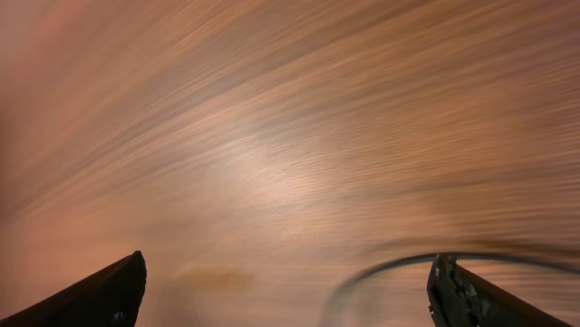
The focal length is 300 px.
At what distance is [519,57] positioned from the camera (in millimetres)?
140

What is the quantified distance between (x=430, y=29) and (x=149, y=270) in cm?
31.8

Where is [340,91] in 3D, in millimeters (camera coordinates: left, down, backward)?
(-34, -46, -188)

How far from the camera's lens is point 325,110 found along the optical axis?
0.194 metres

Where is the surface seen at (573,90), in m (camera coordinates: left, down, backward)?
(-0.128, -0.032, -0.130)

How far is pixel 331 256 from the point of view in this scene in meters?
0.193

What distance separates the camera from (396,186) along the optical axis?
171 millimetres

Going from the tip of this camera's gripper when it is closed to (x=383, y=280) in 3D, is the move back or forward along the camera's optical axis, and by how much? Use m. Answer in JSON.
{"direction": "forward", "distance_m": 0.080}

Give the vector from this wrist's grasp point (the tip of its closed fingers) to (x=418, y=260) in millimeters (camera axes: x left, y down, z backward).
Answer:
(-74, 20, -70)

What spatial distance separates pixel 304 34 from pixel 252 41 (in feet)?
0.150

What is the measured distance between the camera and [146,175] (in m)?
0.300

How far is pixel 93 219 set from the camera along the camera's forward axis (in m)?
0.359

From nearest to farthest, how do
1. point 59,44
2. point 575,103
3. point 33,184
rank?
point 575,103 < point 59,44 < point 33,184

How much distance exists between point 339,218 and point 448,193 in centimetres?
6.5

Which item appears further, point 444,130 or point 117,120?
point 117,120

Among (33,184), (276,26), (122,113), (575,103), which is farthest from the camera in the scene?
(33,184)

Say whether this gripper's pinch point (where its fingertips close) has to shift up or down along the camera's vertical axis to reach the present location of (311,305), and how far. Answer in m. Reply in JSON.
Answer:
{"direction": "down", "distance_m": 0.063}

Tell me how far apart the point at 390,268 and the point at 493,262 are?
2.05 inches

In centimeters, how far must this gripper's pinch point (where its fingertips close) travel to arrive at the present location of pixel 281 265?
12.5

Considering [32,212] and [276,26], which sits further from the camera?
[32,212]

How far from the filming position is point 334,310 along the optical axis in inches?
7.54

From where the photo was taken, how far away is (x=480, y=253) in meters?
0.149

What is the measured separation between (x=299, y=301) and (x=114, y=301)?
0.151 meters

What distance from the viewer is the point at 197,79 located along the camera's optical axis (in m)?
0.258

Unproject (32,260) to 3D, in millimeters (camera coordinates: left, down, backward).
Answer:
(408, 156, -465)

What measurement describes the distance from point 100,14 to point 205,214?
0.283 metres

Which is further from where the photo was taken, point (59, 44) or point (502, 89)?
point (59, 44)
